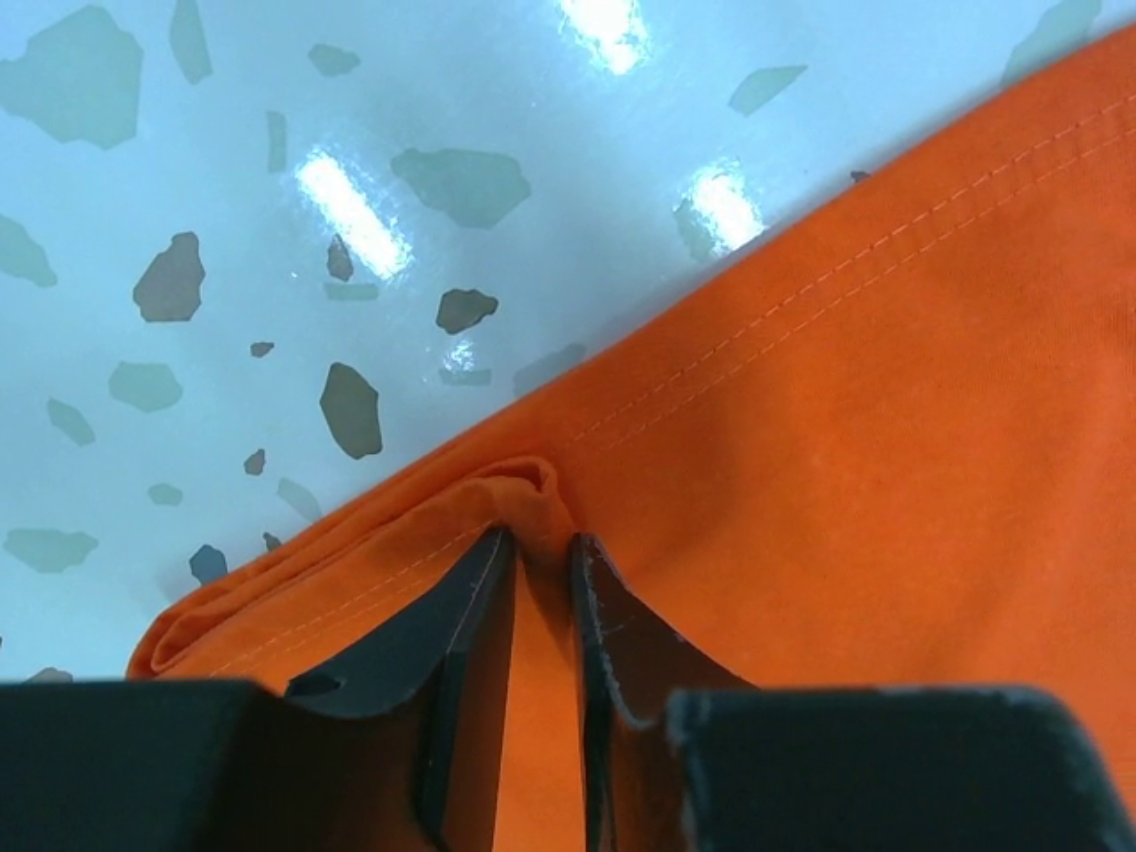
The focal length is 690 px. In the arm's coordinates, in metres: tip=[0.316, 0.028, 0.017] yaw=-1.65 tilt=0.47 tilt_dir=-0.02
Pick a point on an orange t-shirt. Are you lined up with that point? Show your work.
Orange t-shirt: pixel (854, 462)
Where the gripper would land: (541, 545)
Offset right in the image ≈ 0.067 m
Offset up in the image ≈ 0.018 m
Image right, in the arm's axes = (cos(yaw), sin(yaw)) = (cos(-1.65), sin(-1.65)) = (-0.079, -0.997)
Image up, in the arm's axes = (-sin(yaw), cos(yaw)) = (0.997, -0.079)
Move = offset right · image right + offset up · image up = 0.067 · (-0.079, -0.997) + 0.018 · (0.997, -0.079) = (0.013, -0.068) m
Target = tip + move = (0.316, 0.028) + (0.013, -0.068) = (0.329, -0.040) m
Distance to move = √(0.013² + (-0.068)²) = 0.069 m
Lined up (within 0.02 m)? 0.069 ≥ 0.02, so no
